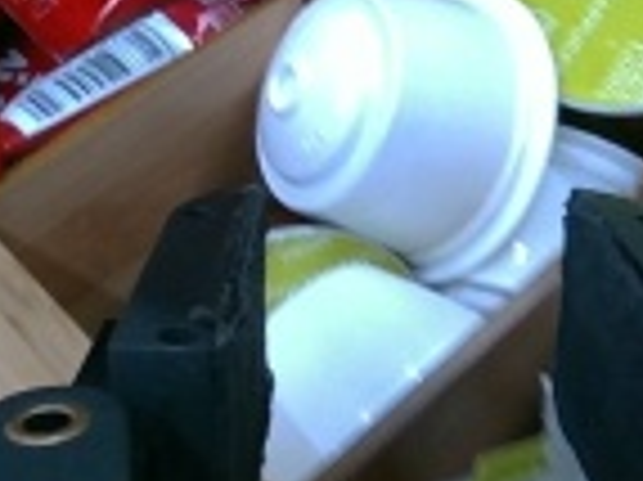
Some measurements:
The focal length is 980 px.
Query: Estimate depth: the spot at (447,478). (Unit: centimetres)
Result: 13.1 centimetres.
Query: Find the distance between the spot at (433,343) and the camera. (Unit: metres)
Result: 0.131 metres.
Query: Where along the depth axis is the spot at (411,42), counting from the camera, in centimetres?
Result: 14.8 centimetres.
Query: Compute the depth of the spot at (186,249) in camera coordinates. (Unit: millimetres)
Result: 87 millimetres.
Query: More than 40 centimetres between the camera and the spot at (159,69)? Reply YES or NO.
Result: NO.
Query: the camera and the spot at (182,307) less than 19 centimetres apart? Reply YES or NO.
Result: YES.
